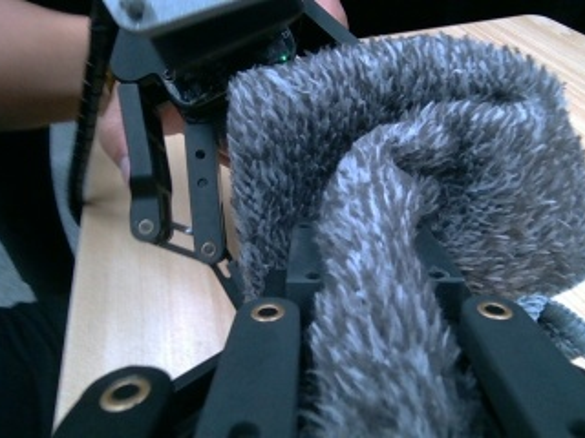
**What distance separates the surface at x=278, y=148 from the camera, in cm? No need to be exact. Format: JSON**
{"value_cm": 9}

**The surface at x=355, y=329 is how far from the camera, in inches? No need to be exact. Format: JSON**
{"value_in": 3}

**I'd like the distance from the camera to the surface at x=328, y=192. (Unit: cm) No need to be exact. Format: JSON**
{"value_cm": 9}

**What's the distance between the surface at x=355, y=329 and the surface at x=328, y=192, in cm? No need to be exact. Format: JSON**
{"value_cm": 3}

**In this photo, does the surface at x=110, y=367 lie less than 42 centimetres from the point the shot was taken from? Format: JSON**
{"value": true}

